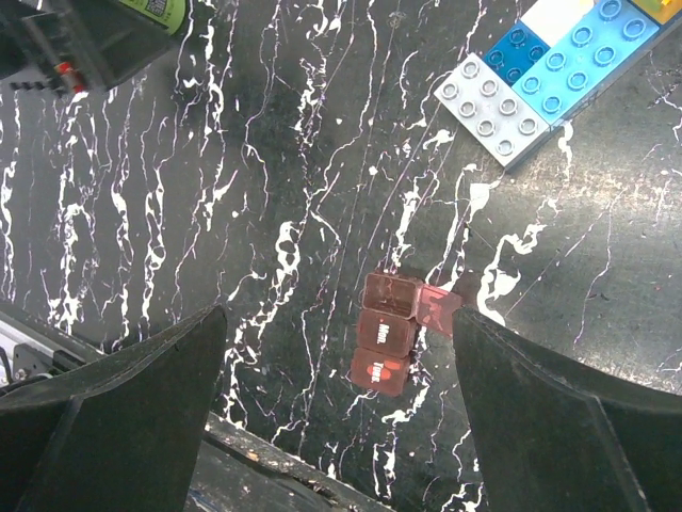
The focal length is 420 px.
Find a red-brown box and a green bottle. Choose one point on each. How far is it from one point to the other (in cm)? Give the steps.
Red-brown box: at (385, 333), depth ~ 29.7 cm
Green bottle: at (172, 18), depth ~ 37.7 cm
Offset in the image plane ~ 32.9 cm
Depth offset = 37.7 - 29.7 = 8.0 cm
Total distance = sqrt(offset in the image plane**2 + depth offset**2) = sqrt(32.9**2 + 8.0**2) = 33.9 cm
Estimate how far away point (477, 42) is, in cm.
27.7
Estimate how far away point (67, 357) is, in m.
0.51
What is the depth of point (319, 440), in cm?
35.7
